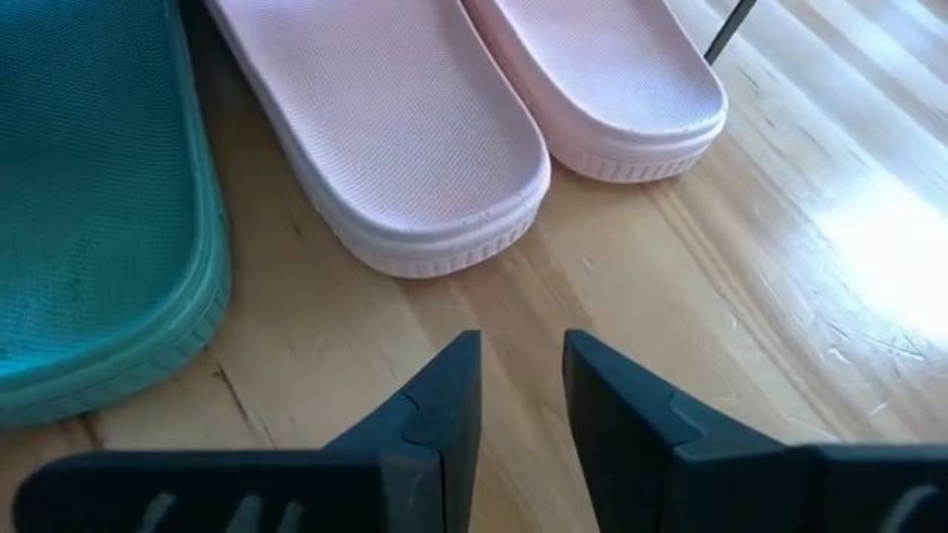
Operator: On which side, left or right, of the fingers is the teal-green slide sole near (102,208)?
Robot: Left.
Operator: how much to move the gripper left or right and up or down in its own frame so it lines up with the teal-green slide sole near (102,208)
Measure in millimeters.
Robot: 116 mm left, then 25 mm up.
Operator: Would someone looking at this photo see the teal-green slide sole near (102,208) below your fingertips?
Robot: No.
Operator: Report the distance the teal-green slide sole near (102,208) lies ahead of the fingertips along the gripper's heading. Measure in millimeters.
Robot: Roughly 32 mm.
